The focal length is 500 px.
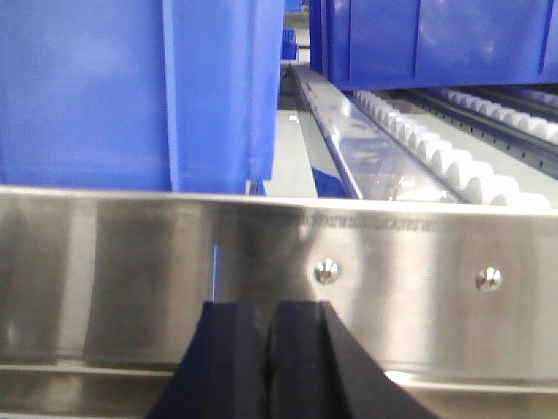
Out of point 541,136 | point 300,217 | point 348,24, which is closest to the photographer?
point 300,217

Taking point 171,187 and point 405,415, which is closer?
point 405,415

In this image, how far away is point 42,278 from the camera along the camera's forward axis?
191 mm

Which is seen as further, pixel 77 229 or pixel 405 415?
pixel 77 229

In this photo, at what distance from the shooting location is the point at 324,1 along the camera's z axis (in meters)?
0.799

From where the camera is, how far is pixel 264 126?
0.657 feet

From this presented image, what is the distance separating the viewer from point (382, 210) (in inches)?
6.33

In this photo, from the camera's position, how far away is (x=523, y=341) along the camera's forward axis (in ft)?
0.650

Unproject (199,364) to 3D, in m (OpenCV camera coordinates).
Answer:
(-0.014, 0.027, 0.087)

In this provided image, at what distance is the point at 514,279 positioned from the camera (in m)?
0.188

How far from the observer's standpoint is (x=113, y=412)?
0.198 metres

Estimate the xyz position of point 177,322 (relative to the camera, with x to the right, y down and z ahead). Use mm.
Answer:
(-40, 45, 199)

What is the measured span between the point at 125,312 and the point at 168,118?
0.260ft

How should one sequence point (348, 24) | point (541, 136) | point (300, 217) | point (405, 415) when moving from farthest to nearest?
1. point (348, 24)
2. point (541, 136)
3. point (300, 217)
4. point (405, 415)

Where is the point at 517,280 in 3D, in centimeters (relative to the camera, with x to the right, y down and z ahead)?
(8.6, 2.6, 18.6)

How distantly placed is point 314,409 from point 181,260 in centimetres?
12.2

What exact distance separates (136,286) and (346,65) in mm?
587

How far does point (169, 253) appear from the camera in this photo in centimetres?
19.4

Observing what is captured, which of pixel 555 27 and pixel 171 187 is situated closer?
pixel 171 187

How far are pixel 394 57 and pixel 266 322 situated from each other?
598 millimetres

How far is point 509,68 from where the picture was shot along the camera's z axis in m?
0.790

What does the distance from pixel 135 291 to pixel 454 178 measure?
18.8cm
